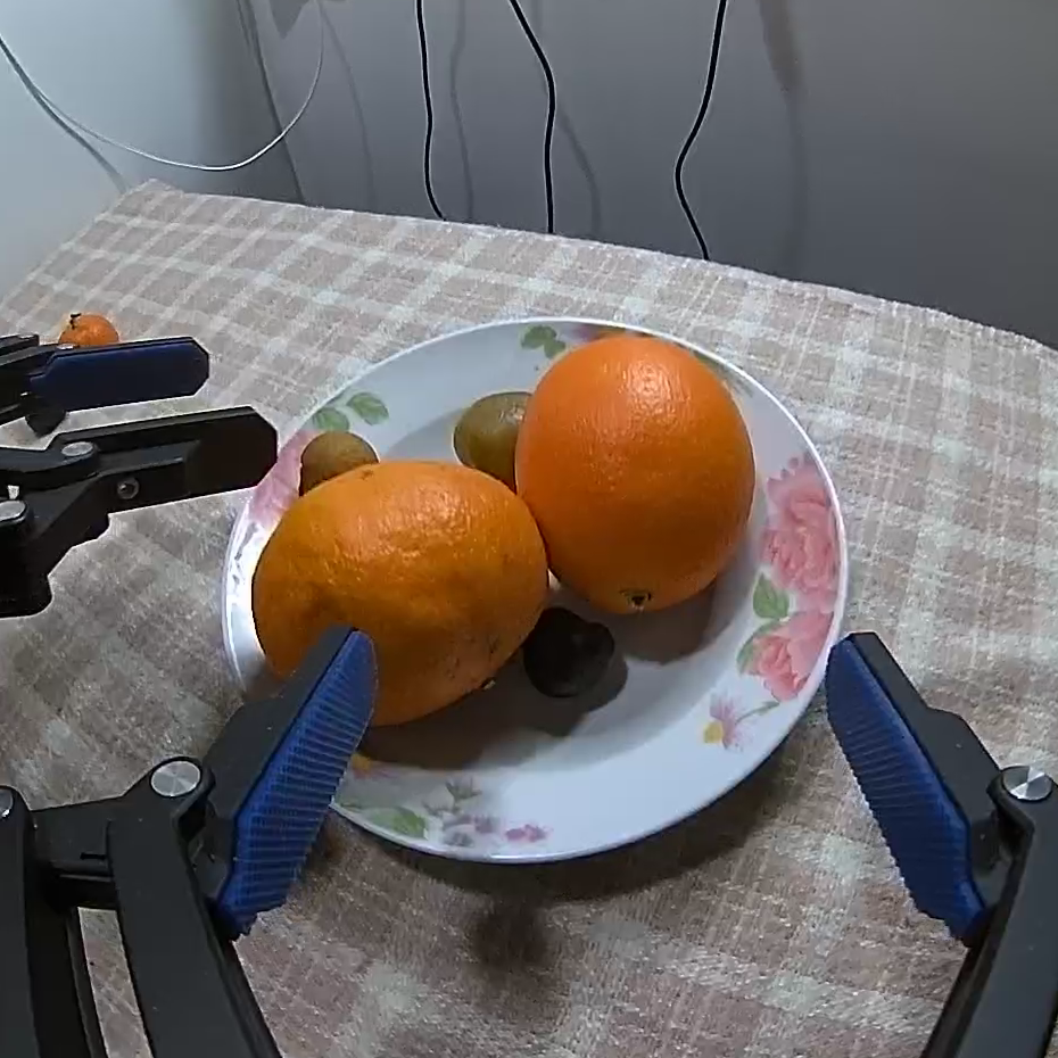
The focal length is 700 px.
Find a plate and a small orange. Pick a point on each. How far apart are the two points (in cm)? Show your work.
Plate: at (510, 775), depth: about 15.9 cm
Small orange: at (636, 456), depth: about 16.6 cm
Offset in the image plane: about 8.4 cm
Depth offset = 16.6 - 15.9 = 0.7 cm
Straight-line distance = sqrt(offset in the image plane^2 + depth offset^2) = sqrt(8.4^2 + 0.7^2) = 8.4 cm
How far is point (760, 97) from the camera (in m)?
0.418
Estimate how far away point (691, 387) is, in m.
0.177
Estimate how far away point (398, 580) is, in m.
0.134
